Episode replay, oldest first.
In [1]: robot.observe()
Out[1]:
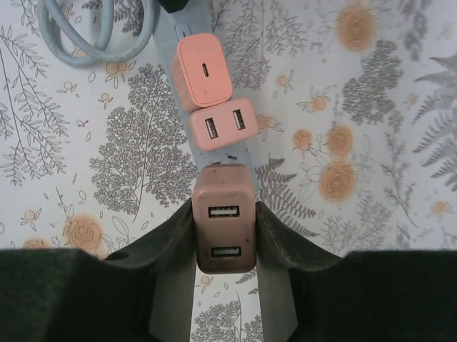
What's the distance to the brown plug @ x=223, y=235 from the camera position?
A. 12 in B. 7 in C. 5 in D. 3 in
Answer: C.
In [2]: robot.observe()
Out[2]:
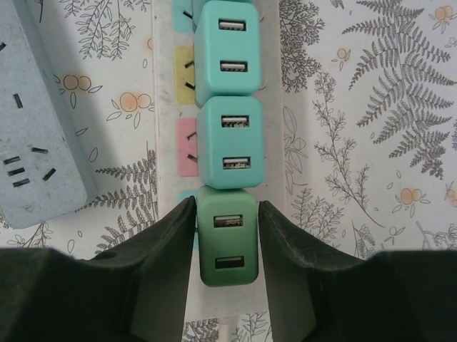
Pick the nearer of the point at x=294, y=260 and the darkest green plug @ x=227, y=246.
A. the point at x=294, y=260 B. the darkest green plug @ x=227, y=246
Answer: A.
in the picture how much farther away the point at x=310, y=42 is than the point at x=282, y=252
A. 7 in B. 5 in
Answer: B.
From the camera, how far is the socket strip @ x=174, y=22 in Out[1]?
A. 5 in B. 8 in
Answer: B.
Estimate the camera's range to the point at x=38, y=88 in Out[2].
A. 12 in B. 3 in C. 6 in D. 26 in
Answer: C.
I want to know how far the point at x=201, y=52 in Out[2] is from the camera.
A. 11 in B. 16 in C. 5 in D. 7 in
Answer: C.
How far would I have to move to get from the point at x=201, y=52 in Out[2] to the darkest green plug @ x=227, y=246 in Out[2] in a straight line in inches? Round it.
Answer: 3 in
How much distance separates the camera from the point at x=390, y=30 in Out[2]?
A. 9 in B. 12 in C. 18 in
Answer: A.
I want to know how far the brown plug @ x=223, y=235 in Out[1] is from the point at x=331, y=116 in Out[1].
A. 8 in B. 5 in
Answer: A.
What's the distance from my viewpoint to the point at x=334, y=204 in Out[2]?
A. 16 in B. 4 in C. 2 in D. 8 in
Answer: D.
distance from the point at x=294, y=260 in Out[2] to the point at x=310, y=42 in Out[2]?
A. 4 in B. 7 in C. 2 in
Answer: B.
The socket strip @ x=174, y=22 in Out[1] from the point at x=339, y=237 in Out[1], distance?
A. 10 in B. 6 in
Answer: A.
